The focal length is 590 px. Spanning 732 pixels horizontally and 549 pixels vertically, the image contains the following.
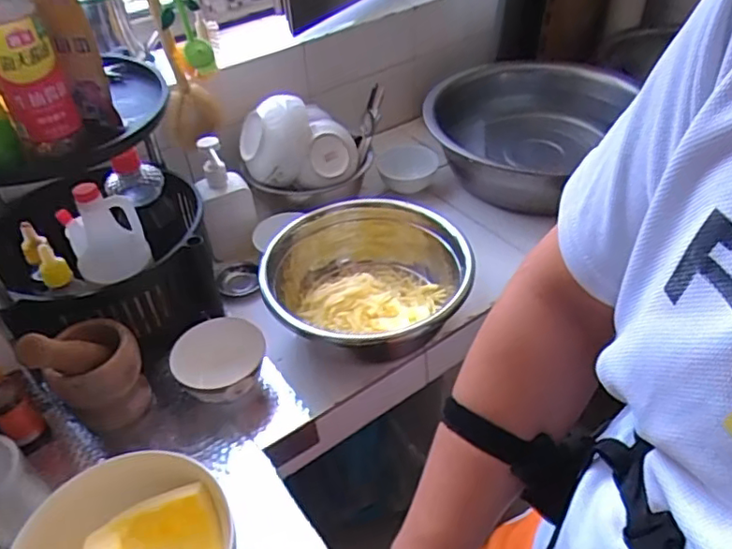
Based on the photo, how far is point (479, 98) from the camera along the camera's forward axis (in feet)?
3.67

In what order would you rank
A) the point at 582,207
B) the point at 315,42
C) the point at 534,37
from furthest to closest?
1. the point at 534,37
2. the point at 315,42
3. the point at 582,207

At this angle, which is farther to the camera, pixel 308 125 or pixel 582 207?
pixel 308 125

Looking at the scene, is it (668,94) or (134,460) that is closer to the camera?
(668,94)

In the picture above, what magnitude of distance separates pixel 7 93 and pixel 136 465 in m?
0.38

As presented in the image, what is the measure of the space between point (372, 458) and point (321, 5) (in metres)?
0.84

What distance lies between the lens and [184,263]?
0.76 m

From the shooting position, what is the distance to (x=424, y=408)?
117.2 centimetres

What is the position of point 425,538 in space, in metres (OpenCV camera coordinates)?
(0.042, 0.184, 0.416)

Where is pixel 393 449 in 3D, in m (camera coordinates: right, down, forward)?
(0.055, 0.351, 1.195)

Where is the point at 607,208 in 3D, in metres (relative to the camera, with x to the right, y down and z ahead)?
(0.142, -0.039, 0.349)

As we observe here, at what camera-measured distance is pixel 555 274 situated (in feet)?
1.36

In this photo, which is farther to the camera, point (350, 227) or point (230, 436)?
point (350, 227)

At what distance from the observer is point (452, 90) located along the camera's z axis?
1106 millimetres

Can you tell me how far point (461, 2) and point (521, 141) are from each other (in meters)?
0.32

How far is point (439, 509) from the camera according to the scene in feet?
1.37

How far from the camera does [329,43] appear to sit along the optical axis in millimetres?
1059

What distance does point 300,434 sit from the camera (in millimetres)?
720

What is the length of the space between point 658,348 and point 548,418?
0.547 feet

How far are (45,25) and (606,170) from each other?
51.1 cm

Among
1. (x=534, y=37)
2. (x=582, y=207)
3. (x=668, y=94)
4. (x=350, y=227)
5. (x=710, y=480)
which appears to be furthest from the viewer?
(x=534, y=37)

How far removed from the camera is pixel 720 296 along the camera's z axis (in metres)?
0.24

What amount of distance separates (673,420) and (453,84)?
0.96 m
